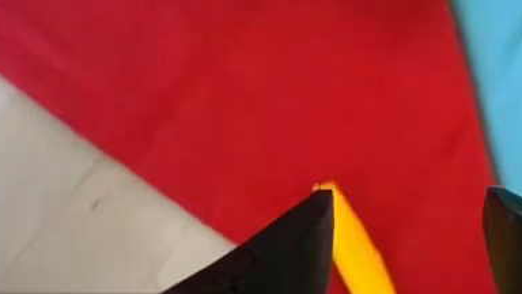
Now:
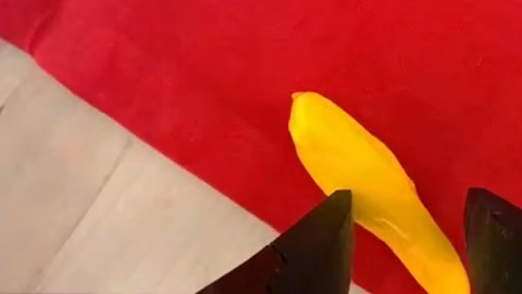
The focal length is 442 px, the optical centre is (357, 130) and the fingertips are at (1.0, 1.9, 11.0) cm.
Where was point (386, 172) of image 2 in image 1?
[365, 248]
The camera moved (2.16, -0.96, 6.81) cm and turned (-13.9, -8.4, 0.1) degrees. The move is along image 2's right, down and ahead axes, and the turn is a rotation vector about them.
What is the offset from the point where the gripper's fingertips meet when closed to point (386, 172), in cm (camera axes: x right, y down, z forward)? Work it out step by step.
Match in image 1: (365, 248)
Lens distortion: small
With the camera's turn undone = (365, 248) rotated by (13.9, 8.4, -0.1) degrees = (429, 139)
Disparity in x = 429 − 386 = 43 px
Pixels from centre = 429 − 357 = 72 px
Depth = (focal length × move right − pixels from centre × move ahead) ÷ disparity = (442 × 2.16 − 72 × 6.81) ÷ 43 = (954.72 − 490.32) ÷ 43 = 464.4 ÷ 43 = 10.8 cm
Right of the camera = (x − centre x) × depth ÷ focal length = (386 − 357) × 10.8 ÷ 442 = 0.7 cm
Down from the camera = (y − centre y) × depth ÷ focal length = (172 − 130) × 10.8 ÷ 442 = 1.0 cm
From the fingertips = (right, down, depth) − fingertips = (0.7, 1.0, 10.8) − (1.0, 1.9, 11.0) = (-0.3, -0.9, -0.2) cm
Would the fingertips close on that exact spot? yes
